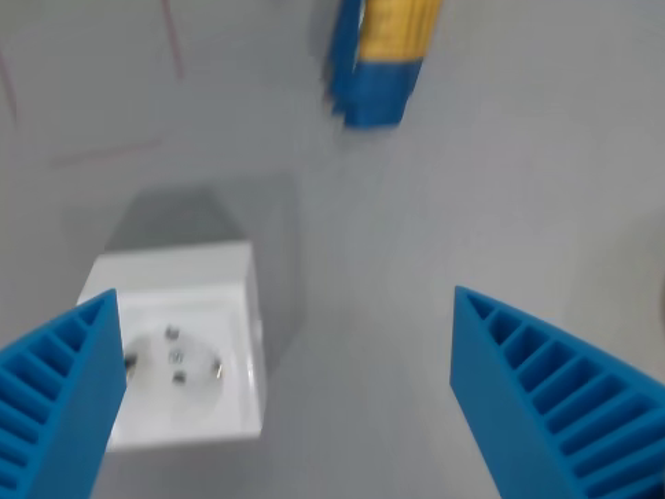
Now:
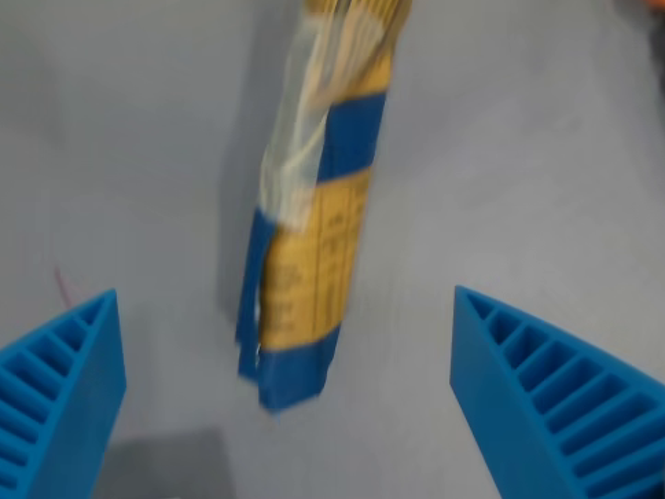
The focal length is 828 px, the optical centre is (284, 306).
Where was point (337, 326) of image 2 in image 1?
[421, 56]
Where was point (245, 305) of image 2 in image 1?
[342, 23]
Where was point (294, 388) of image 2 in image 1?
[380, 106]
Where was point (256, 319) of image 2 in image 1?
[359, 25]
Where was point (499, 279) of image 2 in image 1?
[567, 38]
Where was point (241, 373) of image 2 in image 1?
[332, 89]
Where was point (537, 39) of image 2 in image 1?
out of view
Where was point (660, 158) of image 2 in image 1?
out of view
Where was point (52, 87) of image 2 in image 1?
out of view
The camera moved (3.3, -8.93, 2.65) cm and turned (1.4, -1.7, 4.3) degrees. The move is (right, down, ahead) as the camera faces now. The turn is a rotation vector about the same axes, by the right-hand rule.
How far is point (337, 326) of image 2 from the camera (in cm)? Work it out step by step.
In image 1: (421, 56)
Lens distortion: small
With the camera's turn undone = (421, 56) rotated by (-1.4, 1.7, -4.3) degrees = (427, 66)
Disparity in y = 66 - 326 = -260 px
Pixels from centre = 66 - 306 = -240 px
Depth = (focal length × move down - pixels from centre × move ahead) / disparity = (828 × (-8.93) - (-240) × 2.65) / (-260) = (-7394.04 - (-636)) / (-260) = -6758.04 / (-260) = 26.0 cm
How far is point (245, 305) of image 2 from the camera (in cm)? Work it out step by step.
In image 1: (342, 23)
Lens distortion: small
With the camera's turn undone = (342, 23) rotated by (-1.4, 1.7, -4.3) degrees = (346, 40)
Disparity in y = 40 - 305 = -265 px
Pixels from centre = 40 - 306 = -266 px
Depth = (focal length × move down - pixels from centre × move ahead) / disparity = (828 × (-8.93) - (-266) × 2.65) / (-265) = (-7394.04 - (-704.9)) / (-265) = -6689.14 / (-265) = 25.2 cm
